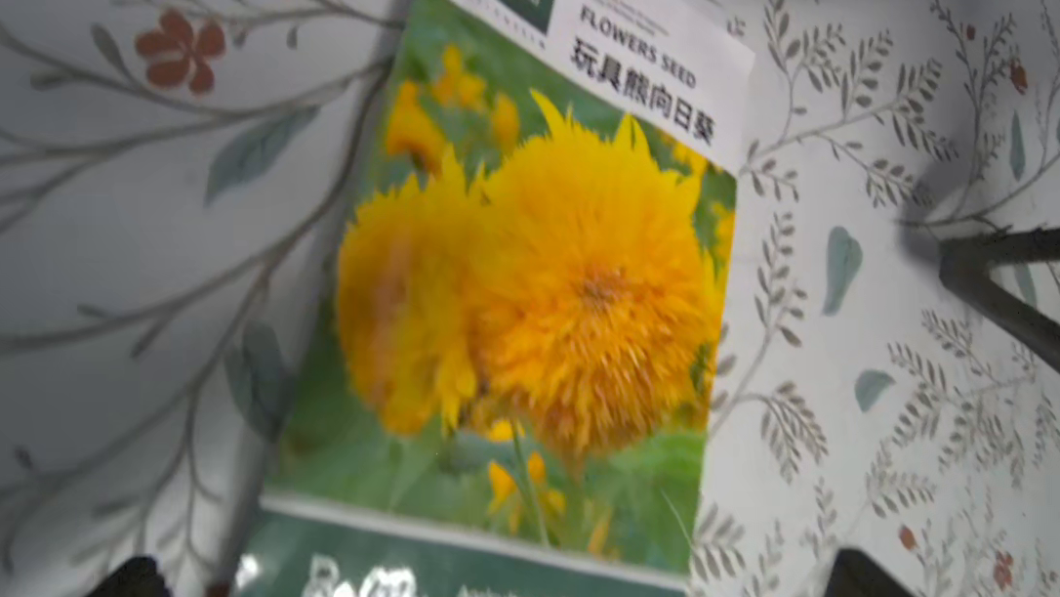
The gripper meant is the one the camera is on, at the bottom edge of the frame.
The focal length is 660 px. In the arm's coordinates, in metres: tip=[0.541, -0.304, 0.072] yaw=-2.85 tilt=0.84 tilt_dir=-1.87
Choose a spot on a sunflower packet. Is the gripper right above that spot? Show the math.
Sunflower packet: pixel (479, 499)
Where the gripper would land: (373, 527)
Gap right in the picture ≈ 0.026 m
Gap up in the picture ≈ 0.002 m
Picture right, in the arm's axes = (cos(yaw), sin(yaw)) = (cos(-2.85), sin(-2.85)) = (-0.958, -0.287)
Picture up, in the arm's axes = (-sin(yaw), cos(yaw)) = (0.287, -0.958)
Move = gap right × picture right + gap up × picture up = 0.026 × (-0.958, -0.287) + 0.002 × (0.287, -0.958) = (-0.024, -0.009) m
Target = tip + move = (0.541, -0.304) + (-0.024, -0.009) = (0.517, -0.313) m
Length of the move = √((-0.024)² + (-0.009)²) = 0.026 m
Lined up (within 0.02 m)? 0.026 ≥ 0.02, so no
